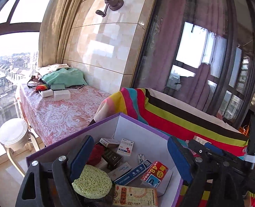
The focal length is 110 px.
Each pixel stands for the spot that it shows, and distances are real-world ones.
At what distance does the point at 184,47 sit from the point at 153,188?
0.671m

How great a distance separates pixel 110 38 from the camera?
546mm

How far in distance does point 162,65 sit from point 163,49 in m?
0.103

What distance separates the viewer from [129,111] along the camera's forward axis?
1.294 feet

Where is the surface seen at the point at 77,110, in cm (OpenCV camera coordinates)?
(-19.3, 2.5, 38.3)

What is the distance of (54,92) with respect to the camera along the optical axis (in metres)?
0.415

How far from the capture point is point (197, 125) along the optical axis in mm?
478

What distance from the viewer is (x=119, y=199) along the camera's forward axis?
146mm

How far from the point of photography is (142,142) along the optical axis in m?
0.322

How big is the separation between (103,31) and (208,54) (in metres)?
0.637

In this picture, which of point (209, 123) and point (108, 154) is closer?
point (108, 154)

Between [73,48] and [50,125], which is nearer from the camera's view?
[50,125]

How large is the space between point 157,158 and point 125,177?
13.3 centimetres

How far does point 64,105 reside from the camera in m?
0.390

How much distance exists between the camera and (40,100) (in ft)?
1.177

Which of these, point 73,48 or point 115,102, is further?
point 73,48

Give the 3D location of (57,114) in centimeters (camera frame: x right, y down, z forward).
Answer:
(-24.6, 3.7, 32.2)
